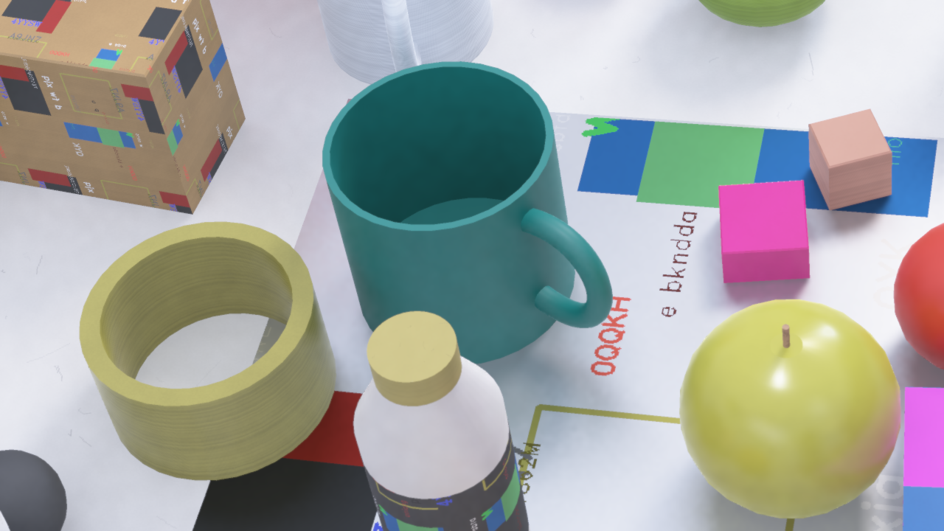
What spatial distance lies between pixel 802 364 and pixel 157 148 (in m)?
0.30

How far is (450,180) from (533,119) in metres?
0.07

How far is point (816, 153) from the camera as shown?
2.965 feet

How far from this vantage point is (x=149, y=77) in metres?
0.90

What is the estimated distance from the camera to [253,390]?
82.8cm

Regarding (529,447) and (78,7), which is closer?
(529,447)

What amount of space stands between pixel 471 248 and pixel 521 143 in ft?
0.26

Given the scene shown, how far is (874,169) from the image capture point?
2.930ft

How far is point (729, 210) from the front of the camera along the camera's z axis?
0.89 metres

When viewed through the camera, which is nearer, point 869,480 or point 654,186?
point 869,480

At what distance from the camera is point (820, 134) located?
0.90 meters

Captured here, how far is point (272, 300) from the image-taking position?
897mm

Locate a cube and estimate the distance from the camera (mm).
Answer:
(850, 159), 887 mm

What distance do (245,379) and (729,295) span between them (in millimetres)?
199

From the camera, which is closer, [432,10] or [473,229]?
[473,229]

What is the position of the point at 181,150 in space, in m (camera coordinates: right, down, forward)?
(-0.123, -0.048, 0.933)

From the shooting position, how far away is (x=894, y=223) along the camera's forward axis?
89.7 cm

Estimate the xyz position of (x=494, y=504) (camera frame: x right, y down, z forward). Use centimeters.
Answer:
(0.8, 8.3, 76.5)
